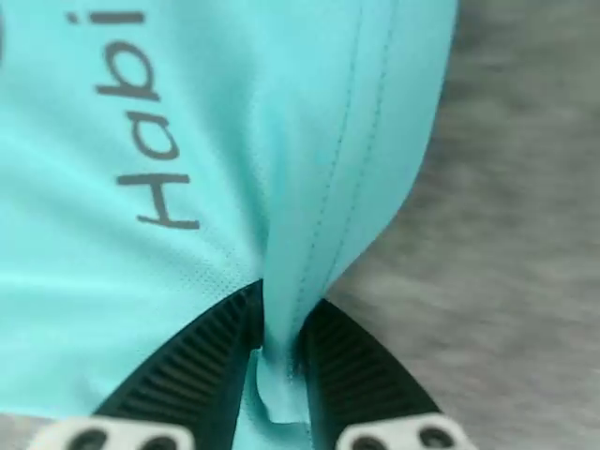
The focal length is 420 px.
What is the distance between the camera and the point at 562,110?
0.10 m

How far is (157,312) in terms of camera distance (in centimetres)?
13.3

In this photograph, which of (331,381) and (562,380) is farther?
(562,380)

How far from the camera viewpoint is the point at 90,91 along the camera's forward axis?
0.345 ft

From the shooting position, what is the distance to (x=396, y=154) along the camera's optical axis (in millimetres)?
107

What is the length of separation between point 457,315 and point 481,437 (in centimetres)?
5.9

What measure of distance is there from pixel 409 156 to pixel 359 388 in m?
0.06

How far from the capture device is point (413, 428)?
0.07 m

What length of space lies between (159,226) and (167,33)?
0.05 metres

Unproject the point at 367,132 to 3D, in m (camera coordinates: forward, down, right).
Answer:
(0.104, -0.023, 0.015)

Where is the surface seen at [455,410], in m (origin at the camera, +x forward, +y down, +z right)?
(0.154, 0.067, 0.053)

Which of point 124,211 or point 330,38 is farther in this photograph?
point 124,211

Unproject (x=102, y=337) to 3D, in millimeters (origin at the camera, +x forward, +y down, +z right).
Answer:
(137, 36, -67)

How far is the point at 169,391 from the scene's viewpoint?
0.283ft

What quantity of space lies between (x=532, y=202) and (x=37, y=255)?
0.464 feet

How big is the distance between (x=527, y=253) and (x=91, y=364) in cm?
14.3

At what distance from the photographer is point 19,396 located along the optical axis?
14.6 cm

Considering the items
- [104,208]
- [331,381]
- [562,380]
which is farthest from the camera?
[562,380]

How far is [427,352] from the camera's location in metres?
0.14

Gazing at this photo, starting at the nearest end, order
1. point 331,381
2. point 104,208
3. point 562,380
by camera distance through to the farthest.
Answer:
1. point 331,381
2. point 104,208
3. point 562,380

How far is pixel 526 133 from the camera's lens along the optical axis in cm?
10.8

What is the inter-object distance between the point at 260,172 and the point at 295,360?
5.7 cm

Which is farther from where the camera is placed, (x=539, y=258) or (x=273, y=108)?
(x=539, y=258)
